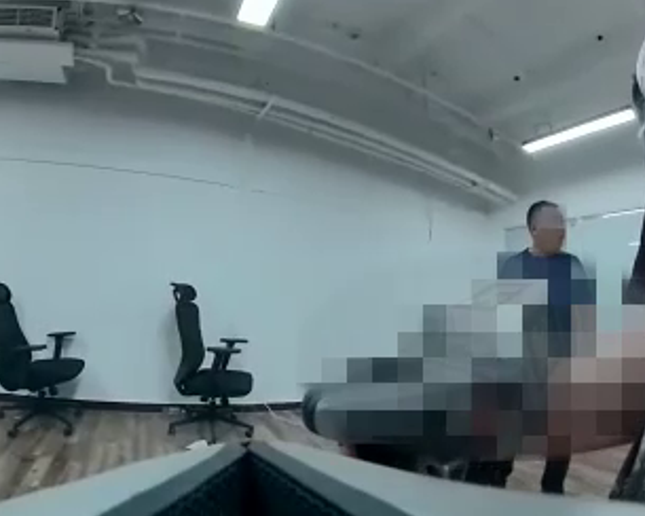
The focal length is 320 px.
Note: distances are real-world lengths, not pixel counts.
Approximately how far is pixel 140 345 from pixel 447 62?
13.648ft

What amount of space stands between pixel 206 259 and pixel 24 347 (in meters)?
1.610

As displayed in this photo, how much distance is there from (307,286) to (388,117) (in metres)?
2.105

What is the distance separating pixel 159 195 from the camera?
2499 millimetres

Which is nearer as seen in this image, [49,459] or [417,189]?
[49,459]

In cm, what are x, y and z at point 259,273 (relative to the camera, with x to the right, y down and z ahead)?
(-57.2, 14.2, 289.4)

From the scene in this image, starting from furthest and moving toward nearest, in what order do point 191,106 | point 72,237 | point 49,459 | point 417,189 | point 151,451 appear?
point 417,189 → point 191,106 → point 72,237 → point 151,451 → point 49,459

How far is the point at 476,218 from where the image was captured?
474.1 centimetres

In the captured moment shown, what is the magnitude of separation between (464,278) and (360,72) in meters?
2.902

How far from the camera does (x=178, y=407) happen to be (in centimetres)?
238.3

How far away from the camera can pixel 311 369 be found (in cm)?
309.3

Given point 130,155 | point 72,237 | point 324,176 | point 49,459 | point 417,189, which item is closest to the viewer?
point 49,459

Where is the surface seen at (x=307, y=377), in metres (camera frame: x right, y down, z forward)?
(-0.116, 1.178, 3.058)

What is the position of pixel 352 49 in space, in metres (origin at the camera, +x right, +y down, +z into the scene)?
(0.390, -2.171, 3.171)

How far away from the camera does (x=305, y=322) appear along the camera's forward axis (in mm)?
3096

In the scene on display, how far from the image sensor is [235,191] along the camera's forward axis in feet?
9.401

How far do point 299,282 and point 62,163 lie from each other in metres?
2.409

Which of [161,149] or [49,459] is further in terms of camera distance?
[161,149]

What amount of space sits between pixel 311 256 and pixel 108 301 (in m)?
1.931

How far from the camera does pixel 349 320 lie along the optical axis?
3374 mm

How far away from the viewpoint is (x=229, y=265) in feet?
9.052

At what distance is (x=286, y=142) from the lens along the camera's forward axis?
3.202m

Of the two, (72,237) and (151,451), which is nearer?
(151,451)
